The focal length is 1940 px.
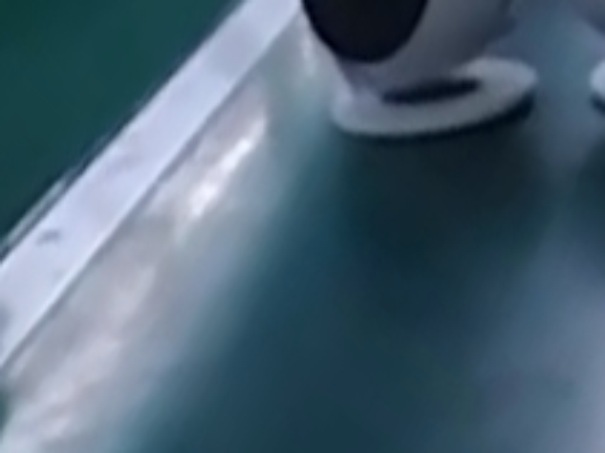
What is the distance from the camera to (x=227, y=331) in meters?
0.698

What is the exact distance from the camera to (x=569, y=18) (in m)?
0.822

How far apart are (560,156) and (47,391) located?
11.21 inches

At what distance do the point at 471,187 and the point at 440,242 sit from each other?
29 millimetres

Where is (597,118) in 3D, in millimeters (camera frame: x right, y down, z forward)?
(128, -47, 837)

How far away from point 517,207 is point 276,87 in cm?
12.4

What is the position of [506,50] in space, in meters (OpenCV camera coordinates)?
(0.089, -0.077, 0.848)

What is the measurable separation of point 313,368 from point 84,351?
0.084 metres

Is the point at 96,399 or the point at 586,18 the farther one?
the point at 586,18

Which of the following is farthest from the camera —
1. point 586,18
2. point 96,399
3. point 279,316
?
point 586,18

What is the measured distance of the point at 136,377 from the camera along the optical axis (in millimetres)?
666

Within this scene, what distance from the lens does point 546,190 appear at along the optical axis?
82.6cm

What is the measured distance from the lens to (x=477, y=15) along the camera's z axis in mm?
841

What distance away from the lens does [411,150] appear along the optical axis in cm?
85.2

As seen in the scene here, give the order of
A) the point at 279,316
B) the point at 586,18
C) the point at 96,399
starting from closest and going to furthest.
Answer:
the point at 96,399 → the point at 279,316 → the point at 586,18

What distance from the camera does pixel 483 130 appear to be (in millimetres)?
857

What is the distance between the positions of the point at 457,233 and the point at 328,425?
17.3cm

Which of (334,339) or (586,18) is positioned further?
(586,18)

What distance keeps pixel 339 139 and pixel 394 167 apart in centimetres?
3.1

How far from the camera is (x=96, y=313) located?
691mm

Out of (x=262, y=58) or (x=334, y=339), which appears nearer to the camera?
(x=334, y=339)

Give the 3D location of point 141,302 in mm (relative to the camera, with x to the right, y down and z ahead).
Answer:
(-58, 27, 699)

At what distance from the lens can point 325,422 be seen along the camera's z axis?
678mm
